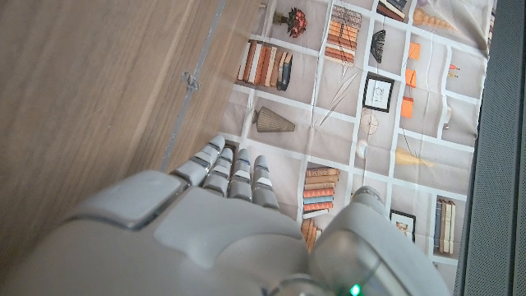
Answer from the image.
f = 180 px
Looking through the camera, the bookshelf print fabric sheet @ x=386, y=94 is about 62.2 centimeters away.
